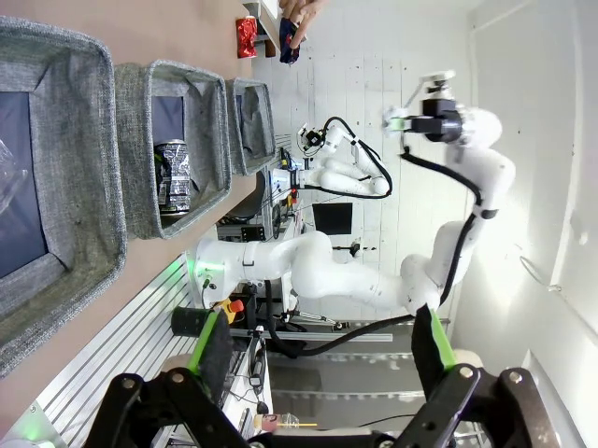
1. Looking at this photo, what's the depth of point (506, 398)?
about 8.3 centimeters
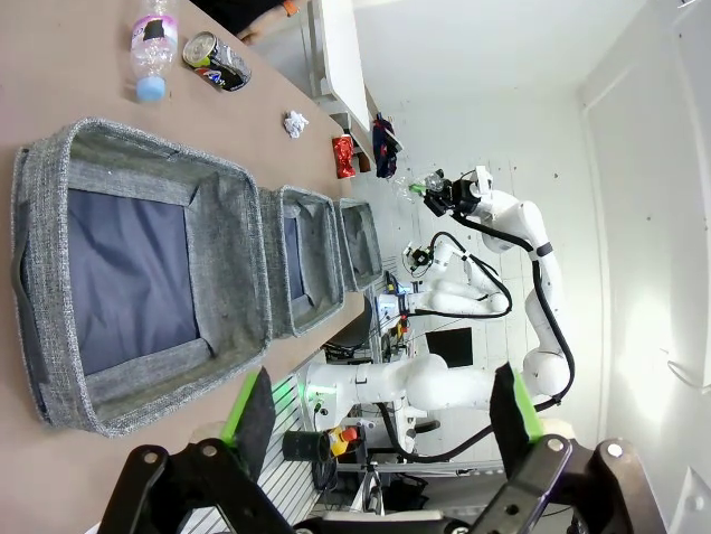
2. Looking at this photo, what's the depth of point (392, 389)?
about 104.0 centimeters
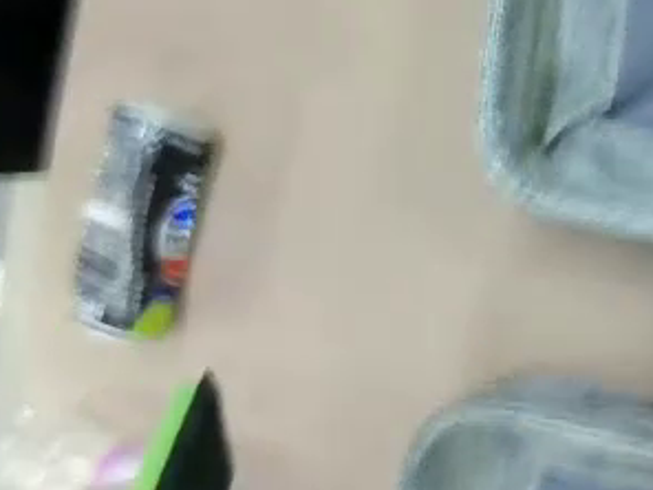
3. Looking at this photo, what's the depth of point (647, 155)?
about 28.9 centimeters
